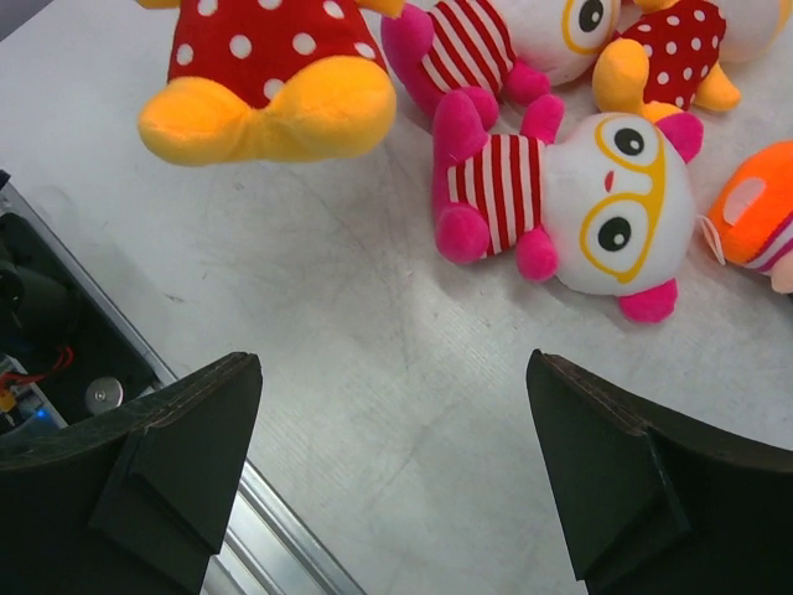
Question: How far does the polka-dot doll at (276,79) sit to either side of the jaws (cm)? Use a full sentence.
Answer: With respect to the gripper tips, the lateral displacement of the polka-dot doll at (276,79) is 4.1 cm to the left.

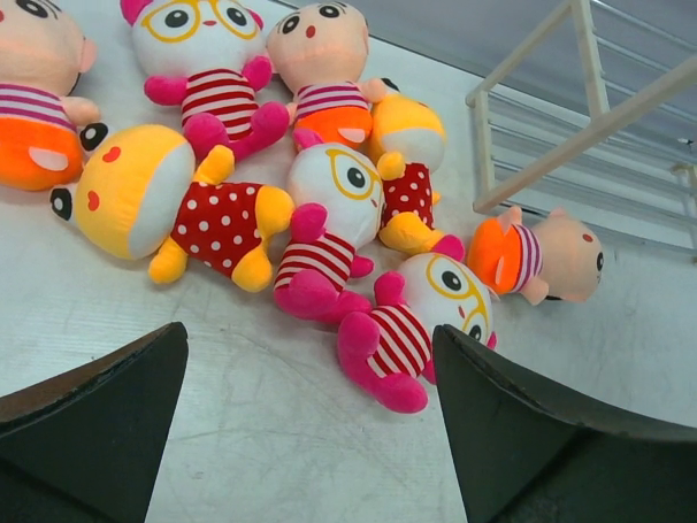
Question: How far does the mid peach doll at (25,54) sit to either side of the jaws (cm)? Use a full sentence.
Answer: With respect to the gripper tips, the lateral displacement of the mid peach doll at (25,54) is 24.1 cm to the left.

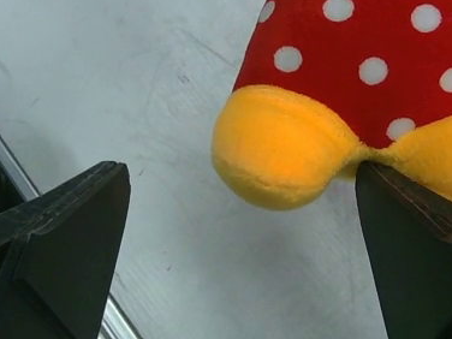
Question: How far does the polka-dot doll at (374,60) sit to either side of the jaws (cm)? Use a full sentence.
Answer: With respect to the gripper tips, the lateral displacement of the polka-dot doll at (374,60) is 3.9 cm to the right.

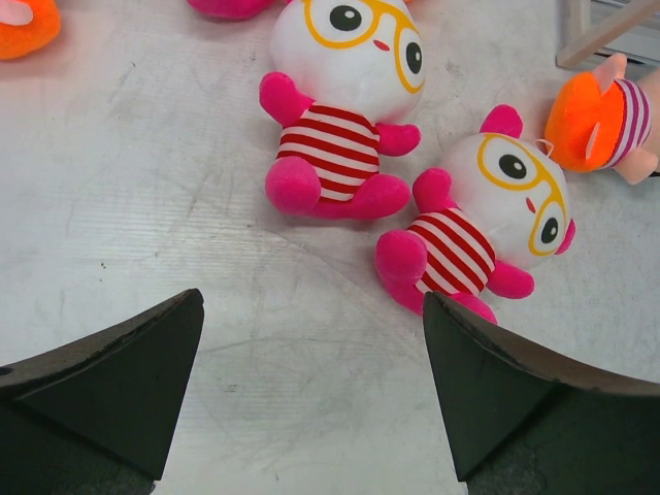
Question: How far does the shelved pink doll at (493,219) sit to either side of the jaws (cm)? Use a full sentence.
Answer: With respect to the gripper tips, the lateral displacement of the shelved pink doll at (493,219) is 12.7 cm to the right.

